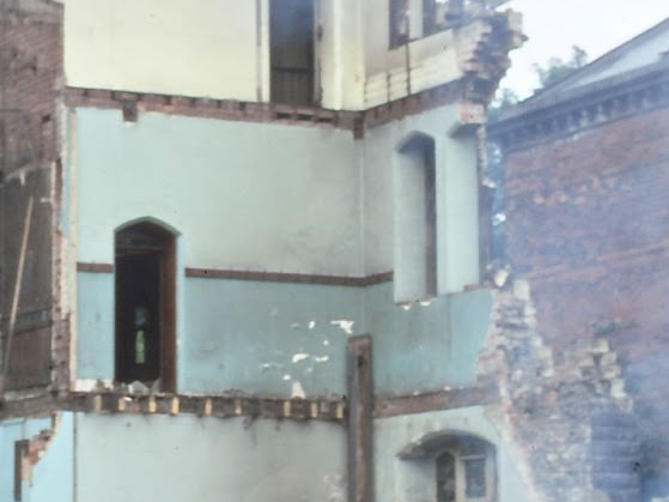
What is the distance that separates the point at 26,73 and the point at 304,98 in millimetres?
3443

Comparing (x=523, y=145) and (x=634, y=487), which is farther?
(x=523, y=145)

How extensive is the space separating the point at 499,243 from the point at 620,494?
18.1 m

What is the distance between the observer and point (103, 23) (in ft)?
90.5

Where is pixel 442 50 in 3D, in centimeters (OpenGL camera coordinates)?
(118, 219, -2806)

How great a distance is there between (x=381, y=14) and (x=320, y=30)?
752 millimetres

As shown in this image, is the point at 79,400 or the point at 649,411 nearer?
the point at 79,400

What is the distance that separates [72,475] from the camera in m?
26.6

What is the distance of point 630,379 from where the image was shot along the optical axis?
35918 mm

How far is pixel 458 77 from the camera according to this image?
90.7ft

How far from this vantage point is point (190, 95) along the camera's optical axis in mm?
28106

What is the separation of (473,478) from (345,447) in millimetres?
1750

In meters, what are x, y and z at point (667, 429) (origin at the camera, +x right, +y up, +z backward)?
(4.16, -2.23, -32.26)

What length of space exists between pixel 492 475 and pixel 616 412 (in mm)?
1915

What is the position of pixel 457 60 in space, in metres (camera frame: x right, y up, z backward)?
(1.33, 2.06, -27.72)

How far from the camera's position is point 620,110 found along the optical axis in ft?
121

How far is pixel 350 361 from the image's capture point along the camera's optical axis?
2830cm

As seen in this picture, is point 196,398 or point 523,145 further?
point 523,145

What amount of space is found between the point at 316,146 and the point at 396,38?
1526 millimetres

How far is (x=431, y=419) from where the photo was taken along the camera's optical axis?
27244 millimetres

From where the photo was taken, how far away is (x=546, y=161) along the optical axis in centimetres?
3874
